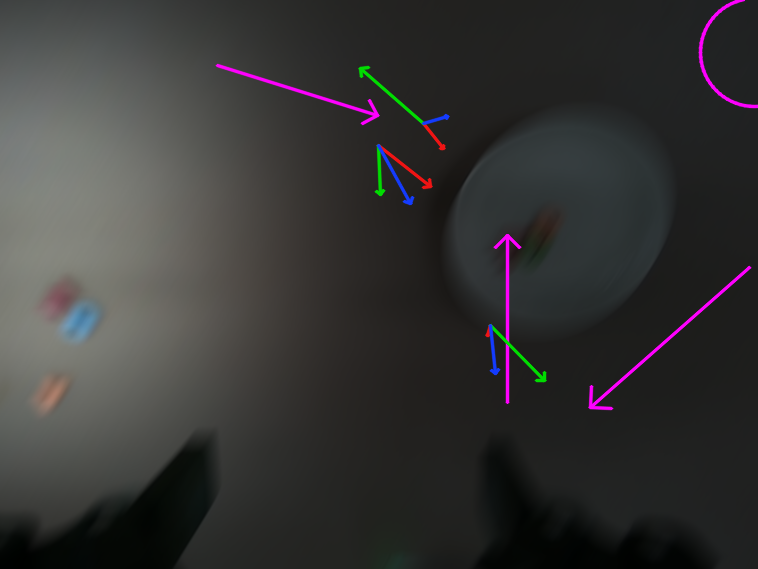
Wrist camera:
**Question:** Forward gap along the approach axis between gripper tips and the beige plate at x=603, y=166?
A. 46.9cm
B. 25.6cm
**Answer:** B. 25.6cm

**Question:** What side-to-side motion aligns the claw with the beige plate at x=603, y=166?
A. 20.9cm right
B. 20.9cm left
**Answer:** A. 20.9cm right

